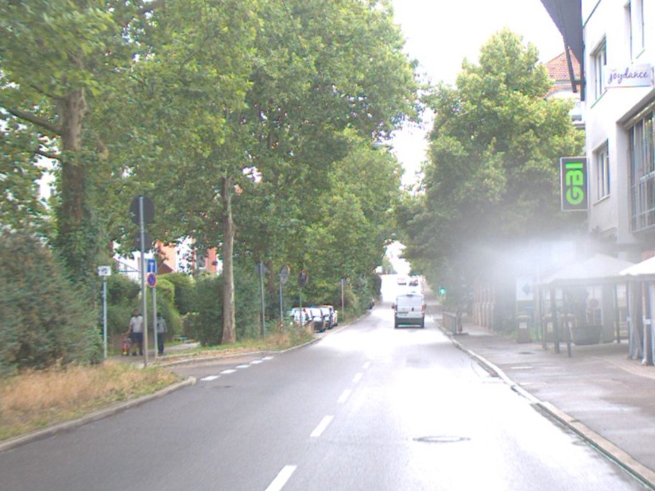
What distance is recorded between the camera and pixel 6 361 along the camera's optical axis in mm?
17292

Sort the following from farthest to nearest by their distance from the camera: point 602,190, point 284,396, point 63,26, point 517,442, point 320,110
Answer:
point 320,110
point 602,190
point 284,396
point 63,26
point 517,442

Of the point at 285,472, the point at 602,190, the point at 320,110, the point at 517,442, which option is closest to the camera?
the point at 285,472

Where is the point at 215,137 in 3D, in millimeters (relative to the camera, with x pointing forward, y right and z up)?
(33807, -2886, 2659)

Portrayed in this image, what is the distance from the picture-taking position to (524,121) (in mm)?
61214

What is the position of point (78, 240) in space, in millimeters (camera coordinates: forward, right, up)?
(25297, -4768, 87)

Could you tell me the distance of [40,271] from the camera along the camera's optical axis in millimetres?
20064

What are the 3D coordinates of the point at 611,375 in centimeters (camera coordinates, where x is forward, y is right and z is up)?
(2551, 574, -250)

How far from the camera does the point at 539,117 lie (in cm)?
6086

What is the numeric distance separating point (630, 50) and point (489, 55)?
26.2m

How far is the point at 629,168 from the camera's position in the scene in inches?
1526

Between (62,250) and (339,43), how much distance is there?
2558cm

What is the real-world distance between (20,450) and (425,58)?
157 ft

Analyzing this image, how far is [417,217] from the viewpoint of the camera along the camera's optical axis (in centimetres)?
6396

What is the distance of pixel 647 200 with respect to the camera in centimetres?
3568

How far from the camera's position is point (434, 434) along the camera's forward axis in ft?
50.5

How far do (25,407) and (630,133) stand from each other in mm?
26037

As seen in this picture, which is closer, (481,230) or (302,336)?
(302,336)

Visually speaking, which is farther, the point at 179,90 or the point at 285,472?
the point at 179,90

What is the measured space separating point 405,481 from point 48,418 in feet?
23.0

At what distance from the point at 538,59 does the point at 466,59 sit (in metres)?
3.59

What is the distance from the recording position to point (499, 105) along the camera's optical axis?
6131 cm

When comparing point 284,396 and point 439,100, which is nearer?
point 284,396
